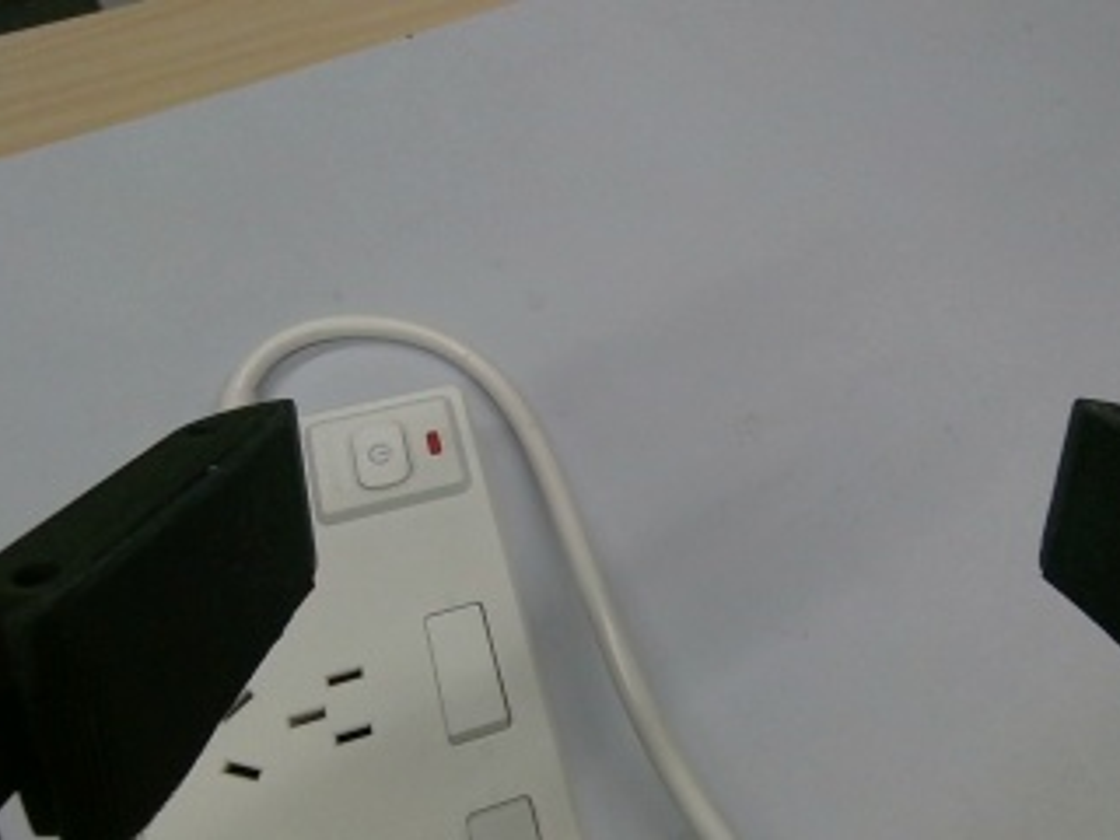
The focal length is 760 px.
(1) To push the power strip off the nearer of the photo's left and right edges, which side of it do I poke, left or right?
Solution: Right.
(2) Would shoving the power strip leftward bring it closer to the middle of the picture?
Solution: No.
